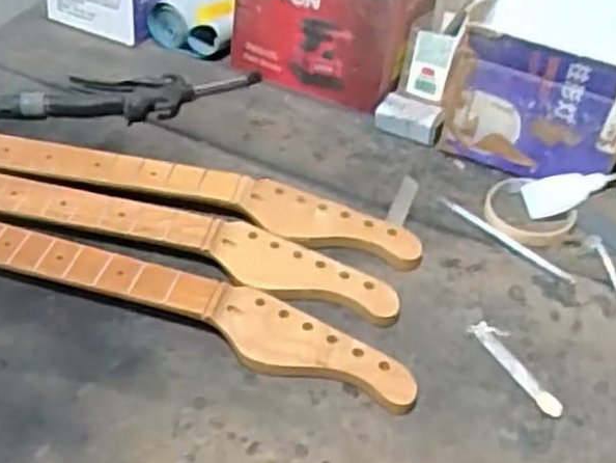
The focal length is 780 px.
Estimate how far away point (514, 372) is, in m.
0.648
